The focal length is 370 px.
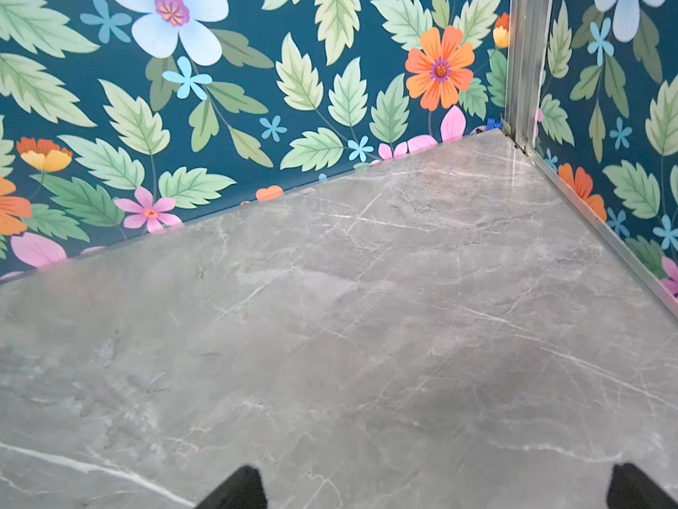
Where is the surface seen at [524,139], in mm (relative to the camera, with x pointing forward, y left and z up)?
(425, -231, 137)

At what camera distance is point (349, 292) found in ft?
1.134

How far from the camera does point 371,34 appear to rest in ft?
1.230

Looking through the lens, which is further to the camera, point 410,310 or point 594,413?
point 410,310

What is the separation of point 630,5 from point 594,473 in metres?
0.350

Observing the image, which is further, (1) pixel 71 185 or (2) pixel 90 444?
(1) pixel 71 185

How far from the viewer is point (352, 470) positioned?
0.245 meters

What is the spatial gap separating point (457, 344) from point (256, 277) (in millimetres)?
211

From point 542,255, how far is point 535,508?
0.194m

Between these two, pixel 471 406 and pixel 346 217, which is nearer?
pixel 471 406

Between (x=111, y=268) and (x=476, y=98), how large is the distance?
44.1 centimetres

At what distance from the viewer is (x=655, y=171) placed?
0.920ft

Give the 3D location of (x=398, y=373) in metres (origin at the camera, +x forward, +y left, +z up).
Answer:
(0.278, -0.047, -0.086)

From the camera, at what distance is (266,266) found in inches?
15.68

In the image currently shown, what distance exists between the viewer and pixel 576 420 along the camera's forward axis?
21.3 cm

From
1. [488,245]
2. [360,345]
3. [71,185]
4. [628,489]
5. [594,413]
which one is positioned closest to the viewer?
[628,489]

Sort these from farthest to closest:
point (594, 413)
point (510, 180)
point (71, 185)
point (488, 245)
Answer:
point (71, 185) → point (510, 180) → point (488, 245) → point (594, 413)

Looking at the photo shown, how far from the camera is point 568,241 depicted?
306mm

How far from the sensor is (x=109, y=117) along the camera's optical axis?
0.408 m

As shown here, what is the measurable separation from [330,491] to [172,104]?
0.352 meters

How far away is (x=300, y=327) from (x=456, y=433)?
15.9 centimetres

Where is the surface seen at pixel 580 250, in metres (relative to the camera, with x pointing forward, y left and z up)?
(0.296, -0.220, 0.004)

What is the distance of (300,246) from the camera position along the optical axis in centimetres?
40.4
